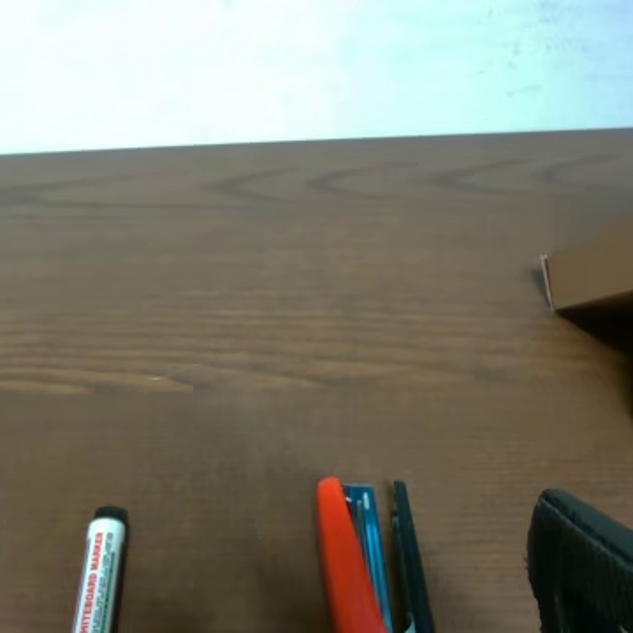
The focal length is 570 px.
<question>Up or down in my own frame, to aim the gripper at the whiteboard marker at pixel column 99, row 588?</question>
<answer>Go down.</answer>
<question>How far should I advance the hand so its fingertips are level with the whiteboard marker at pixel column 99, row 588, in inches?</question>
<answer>Around 3.4 in to go.</answer>
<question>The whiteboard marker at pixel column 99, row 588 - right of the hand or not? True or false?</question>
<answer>false</answer>
